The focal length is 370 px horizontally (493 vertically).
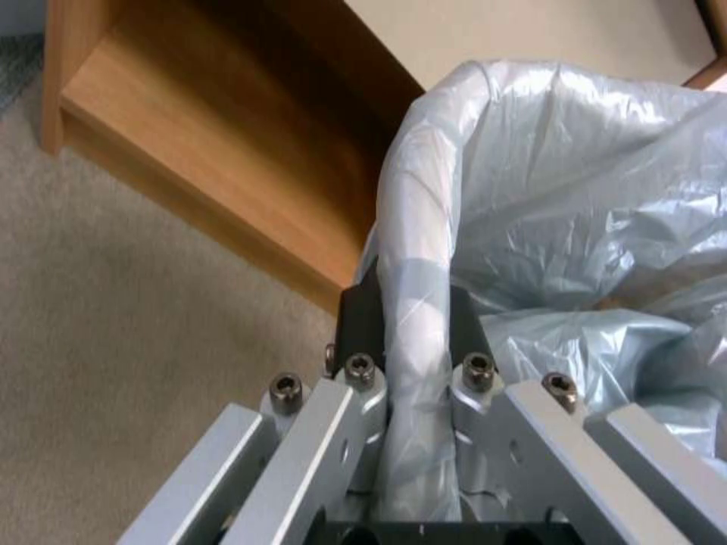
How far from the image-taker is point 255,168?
422mm

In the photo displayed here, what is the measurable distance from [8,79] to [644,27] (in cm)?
53.0

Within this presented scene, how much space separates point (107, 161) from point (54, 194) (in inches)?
1.96

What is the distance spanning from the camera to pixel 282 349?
1.459 feet

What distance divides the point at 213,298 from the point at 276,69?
0.254 meters

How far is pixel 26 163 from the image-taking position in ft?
1.101

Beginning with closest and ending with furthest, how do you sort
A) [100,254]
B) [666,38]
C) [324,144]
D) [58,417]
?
[666,38] → [58,417] → [100,254] → [324,144]

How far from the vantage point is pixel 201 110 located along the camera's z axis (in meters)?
0.397

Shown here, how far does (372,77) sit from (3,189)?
45.6 cm

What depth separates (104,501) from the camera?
0.950ft

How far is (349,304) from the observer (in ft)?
0.412

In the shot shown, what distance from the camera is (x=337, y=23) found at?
0.534 m

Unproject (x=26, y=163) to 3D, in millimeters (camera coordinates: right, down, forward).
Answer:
(-311, -74, 335)

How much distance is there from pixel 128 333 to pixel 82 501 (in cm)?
10.8

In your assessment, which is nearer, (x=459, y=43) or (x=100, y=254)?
(x=459, y=43)

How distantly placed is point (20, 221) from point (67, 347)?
3.75 inches

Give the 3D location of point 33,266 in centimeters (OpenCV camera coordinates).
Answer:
(-28.3, -0.3, 31.1)

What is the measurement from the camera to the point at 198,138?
0.384m

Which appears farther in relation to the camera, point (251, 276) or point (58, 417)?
point (251, 276)

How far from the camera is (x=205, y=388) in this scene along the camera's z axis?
0.371 metres

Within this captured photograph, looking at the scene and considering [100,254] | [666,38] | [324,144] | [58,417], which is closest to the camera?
[666,38]

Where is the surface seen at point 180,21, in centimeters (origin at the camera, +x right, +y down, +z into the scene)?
(-21.1, -21.6, 42.0)

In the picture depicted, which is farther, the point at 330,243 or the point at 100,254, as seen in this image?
the point at 330,243
